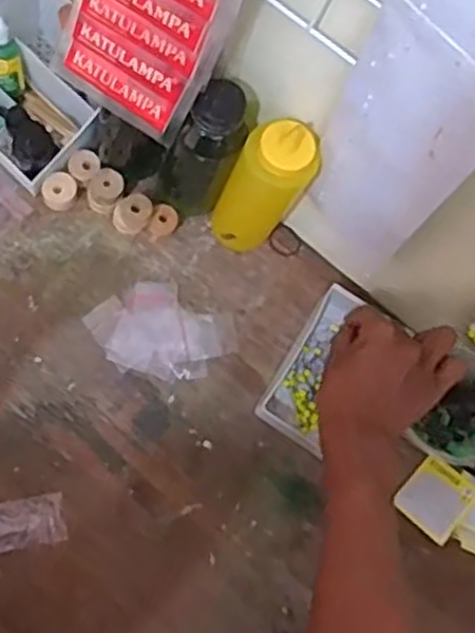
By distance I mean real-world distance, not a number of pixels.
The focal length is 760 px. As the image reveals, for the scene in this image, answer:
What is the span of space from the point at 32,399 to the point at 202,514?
0.590 feet

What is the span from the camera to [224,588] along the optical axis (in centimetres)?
69.1

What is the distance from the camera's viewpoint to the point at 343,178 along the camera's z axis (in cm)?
61.4

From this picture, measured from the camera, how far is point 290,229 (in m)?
0.773

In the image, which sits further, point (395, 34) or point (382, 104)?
point (382, 104)

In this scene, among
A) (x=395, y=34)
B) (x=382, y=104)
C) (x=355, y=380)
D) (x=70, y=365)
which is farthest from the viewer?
(x=70, y=365)

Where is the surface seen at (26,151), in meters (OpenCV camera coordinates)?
(-0.200, -0.157, 0.685)

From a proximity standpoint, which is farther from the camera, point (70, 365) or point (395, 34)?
point (70, 365)

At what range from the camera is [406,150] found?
1.664 feet

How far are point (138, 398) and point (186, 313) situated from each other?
0.296 ft

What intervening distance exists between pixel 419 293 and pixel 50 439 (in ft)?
1.215

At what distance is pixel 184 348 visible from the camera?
2.354 ft

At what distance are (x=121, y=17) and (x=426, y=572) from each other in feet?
1.737

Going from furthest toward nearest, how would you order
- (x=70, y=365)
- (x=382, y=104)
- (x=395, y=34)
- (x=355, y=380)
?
(x=70, y=365) > (x=355, y=380) > (x=382, y=104) > (x=395, y=34)

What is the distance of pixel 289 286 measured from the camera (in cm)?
75.9

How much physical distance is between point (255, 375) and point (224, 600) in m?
0.191

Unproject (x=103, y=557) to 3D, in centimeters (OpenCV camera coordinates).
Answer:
(-11.9, 20.3, 67.7)

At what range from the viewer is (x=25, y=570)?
2.163ft

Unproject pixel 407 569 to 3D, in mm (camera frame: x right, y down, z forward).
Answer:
(138, 211, 727)

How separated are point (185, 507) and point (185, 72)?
379 millimetres

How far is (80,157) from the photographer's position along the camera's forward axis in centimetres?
72.1

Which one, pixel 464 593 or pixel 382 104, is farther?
pixel 464 593

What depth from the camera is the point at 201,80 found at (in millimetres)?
543
